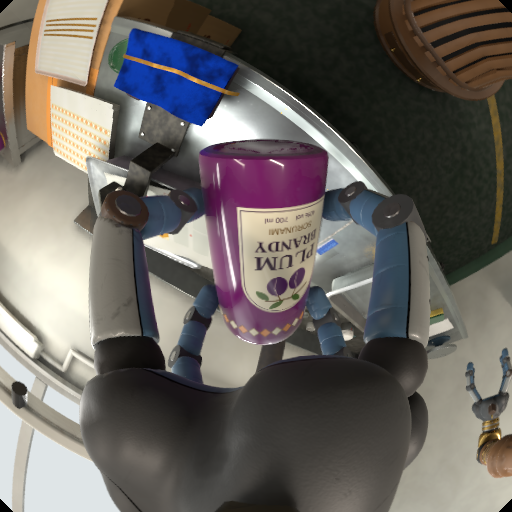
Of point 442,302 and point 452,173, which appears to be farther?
point 452,173

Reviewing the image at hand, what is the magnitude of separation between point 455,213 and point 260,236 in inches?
65.01

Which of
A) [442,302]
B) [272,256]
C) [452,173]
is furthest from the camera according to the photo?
[452,173]

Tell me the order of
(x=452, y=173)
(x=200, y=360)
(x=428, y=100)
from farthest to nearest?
1. (x=452, y=173)
2. (x=428, y=100)
3. (x=200, y=360)

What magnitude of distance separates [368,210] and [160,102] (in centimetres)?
32.0

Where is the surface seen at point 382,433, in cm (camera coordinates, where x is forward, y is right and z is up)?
(2.0, 1.9, -2.7)

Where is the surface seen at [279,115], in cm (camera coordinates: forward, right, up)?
(30.2, 4.0, 23.6)

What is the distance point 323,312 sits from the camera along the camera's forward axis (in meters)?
0.176

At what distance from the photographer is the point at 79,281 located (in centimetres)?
51.1

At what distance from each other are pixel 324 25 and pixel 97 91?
0.964m

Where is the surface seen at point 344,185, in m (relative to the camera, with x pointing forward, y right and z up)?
(0.372, 0.171, 0.137)

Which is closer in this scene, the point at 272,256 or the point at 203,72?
the point at 272,256

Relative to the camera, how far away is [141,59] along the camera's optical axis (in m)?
0.184

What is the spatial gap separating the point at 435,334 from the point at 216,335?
1009 mm

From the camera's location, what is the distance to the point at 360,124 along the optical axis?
849 millimetres

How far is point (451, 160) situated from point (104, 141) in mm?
1569

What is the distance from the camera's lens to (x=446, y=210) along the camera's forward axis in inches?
39.48

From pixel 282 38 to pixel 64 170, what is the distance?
113.7cm

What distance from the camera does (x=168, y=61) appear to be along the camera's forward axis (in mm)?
190

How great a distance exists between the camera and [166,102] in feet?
0.774

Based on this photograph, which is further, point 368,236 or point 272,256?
point 368,236

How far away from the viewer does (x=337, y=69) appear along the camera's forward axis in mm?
669

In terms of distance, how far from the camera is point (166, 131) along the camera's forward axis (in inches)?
13.64
